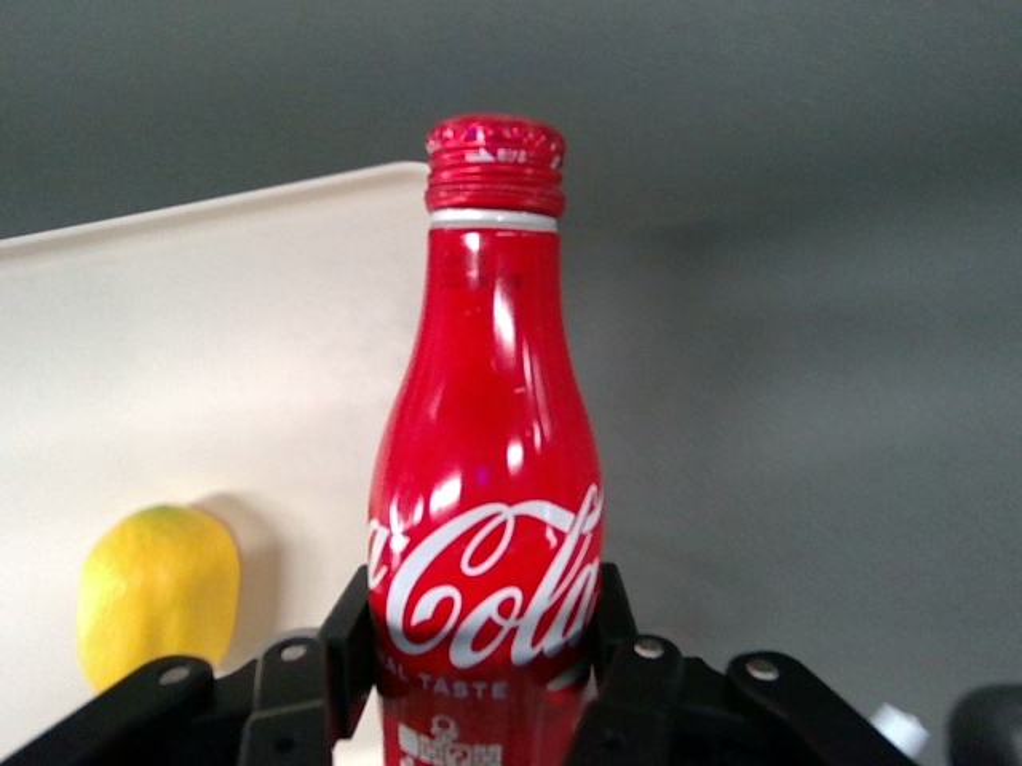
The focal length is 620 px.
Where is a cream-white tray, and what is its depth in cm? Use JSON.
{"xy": [208, 351], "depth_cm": 25.4}
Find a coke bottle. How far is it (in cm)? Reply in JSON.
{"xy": [487, 493], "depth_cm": 10.6}
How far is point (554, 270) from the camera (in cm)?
11.7
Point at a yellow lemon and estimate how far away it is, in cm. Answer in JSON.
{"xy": [162, 578], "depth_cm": 22.1}
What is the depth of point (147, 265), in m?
0.252
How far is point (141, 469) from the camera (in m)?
0.260
